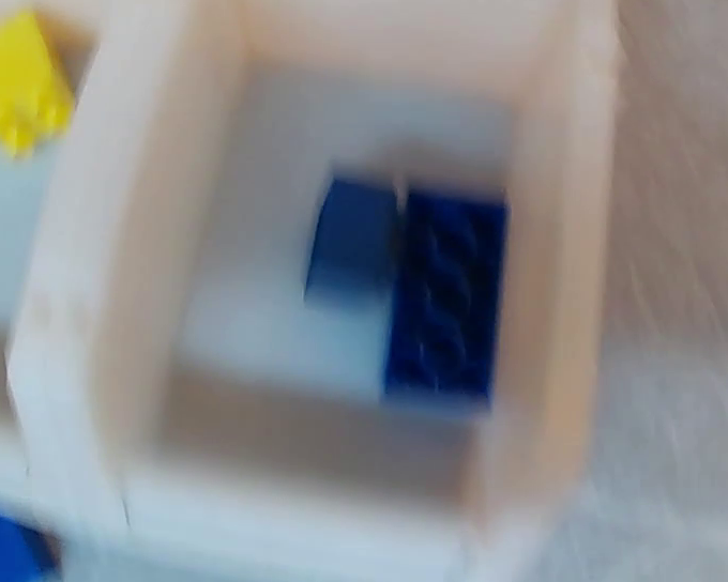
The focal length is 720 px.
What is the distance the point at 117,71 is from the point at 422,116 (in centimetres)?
11.4

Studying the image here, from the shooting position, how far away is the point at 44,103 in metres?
0.222

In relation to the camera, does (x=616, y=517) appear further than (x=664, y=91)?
No

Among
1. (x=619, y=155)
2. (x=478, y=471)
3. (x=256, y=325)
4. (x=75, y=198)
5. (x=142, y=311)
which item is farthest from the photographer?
(x=619, y=155)

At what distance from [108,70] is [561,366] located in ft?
0.425

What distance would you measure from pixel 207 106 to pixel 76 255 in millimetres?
71

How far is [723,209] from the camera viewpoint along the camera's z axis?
0.806 feet

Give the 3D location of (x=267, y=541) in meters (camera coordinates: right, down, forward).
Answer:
(-0.025, 0.065, 0.178)

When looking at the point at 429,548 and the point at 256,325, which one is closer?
the point at 429,548

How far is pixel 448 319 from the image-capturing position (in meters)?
0.209

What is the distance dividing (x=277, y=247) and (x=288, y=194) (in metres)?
0.019

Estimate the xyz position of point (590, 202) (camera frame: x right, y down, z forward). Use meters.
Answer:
(0.053, -0.021, 0.162)

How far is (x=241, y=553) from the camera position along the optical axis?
0.599 feet

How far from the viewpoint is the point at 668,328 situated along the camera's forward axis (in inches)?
9.24

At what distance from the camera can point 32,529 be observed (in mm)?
207

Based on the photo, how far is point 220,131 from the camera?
0.743 ft

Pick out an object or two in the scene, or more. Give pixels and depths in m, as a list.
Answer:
- small yellow brick [13,79]: 0.214 m

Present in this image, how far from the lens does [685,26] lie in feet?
0.866
